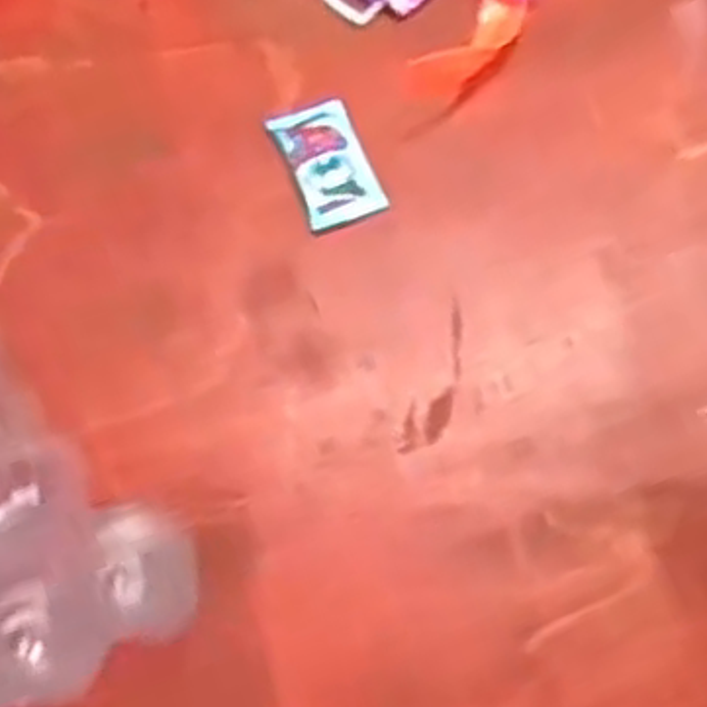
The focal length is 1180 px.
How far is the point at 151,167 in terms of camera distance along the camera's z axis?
487mm

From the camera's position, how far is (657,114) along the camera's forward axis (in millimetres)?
477

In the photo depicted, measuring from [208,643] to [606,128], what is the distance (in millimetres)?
254

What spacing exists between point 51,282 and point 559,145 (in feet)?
0.675

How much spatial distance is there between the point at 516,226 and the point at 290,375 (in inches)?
4.19

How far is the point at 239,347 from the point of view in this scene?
0.451 m

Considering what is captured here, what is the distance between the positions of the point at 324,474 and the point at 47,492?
0.316 feet

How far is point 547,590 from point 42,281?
22.5cm

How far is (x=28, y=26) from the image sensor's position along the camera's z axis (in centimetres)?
51.7

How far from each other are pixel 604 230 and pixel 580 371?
60mm

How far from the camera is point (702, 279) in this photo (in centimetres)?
44.7

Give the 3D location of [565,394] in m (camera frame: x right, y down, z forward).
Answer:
(0.079, 0.015, 0.437)

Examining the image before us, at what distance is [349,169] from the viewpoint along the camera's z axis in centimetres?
47.3

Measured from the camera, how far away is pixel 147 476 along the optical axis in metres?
0.426

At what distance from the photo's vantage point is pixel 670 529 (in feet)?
1.348

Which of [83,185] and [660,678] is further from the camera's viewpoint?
[83,185]

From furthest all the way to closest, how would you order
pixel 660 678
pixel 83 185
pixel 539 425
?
pixel 83 185, pixel 539 425, pixel 660 678

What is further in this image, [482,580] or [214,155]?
[214,155]

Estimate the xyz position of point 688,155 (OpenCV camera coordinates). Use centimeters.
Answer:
(13.3, -7.8, 46.8)

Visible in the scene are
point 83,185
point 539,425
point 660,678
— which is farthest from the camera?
point 83,185

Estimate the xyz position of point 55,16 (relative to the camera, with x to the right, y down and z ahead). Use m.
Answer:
(-0.123, -0.140, 0.517)

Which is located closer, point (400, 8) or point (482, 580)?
point (482, 580)

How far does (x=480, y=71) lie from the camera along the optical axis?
19.22 inches
